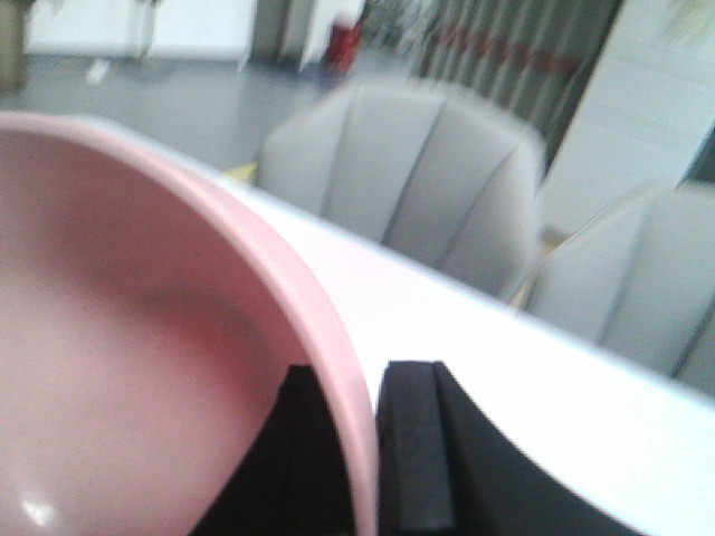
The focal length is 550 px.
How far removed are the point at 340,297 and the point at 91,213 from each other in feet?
1.47

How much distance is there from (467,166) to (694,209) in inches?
13.15

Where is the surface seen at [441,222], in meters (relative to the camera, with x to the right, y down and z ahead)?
(0.147, -0.054, 0.920)

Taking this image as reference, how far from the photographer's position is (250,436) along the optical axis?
0.15 meters

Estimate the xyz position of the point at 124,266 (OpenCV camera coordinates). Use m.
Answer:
(-0.062, 0.003, 0.149)

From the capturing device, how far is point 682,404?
574mm

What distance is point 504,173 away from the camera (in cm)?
86.2

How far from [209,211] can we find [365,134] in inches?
34.29

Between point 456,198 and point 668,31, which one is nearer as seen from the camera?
point 456,198

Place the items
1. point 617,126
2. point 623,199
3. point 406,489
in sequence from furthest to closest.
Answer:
point 617,126
point 623,199
point 406,489

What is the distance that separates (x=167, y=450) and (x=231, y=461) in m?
0.02

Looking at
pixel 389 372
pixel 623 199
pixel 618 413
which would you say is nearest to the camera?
pixel 389 372

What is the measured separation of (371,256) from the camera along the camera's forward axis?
2.227 feet

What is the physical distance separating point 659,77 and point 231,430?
9.384 feet

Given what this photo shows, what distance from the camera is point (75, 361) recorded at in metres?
0.15

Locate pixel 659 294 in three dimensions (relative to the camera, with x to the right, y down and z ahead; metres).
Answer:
(0.452, 0.058, 0.821)

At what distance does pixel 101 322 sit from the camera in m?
0.15

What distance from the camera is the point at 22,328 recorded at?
15.0 cm

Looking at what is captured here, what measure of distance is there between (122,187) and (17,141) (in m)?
0.02

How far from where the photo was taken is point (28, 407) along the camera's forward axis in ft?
0.49

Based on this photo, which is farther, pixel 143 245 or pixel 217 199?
pixel 143 245

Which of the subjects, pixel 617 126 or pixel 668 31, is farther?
pixel 617 126

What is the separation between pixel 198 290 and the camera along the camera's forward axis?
15.2 centimetres
